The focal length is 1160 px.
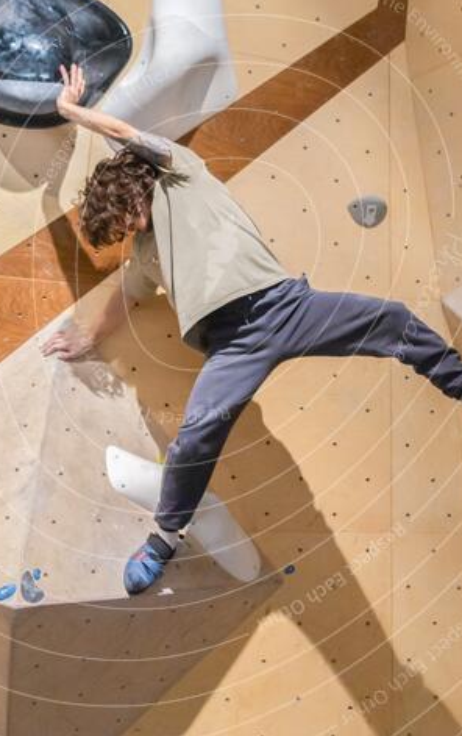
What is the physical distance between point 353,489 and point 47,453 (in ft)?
3.65

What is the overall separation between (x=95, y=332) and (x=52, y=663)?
1.02m

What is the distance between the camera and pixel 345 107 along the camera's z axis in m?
4.08

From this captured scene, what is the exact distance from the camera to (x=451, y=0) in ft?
13.4

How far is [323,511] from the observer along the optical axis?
4007mm

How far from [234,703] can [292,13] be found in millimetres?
2366

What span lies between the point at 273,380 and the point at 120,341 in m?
0.55

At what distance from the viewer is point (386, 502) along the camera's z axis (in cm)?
405

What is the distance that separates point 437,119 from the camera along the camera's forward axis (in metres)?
4.15

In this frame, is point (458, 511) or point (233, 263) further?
point (458, 511)

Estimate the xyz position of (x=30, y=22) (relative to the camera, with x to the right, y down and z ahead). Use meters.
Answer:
(-0.63, -1.09, 3.60)

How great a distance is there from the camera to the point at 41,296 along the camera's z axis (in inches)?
146

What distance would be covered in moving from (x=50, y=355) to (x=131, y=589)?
784 mm

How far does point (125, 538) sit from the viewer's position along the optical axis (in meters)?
3.54

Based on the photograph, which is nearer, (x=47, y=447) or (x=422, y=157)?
(x=47, y=447)

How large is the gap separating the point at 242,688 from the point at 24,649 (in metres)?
0.88

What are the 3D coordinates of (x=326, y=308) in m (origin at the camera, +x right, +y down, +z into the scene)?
(0.28, -0.17, 3.37)

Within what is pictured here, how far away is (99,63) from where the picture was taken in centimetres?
369

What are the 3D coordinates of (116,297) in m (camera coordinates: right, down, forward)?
(-0.37, -0.23, 3.76)

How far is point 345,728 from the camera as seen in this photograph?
401 cm
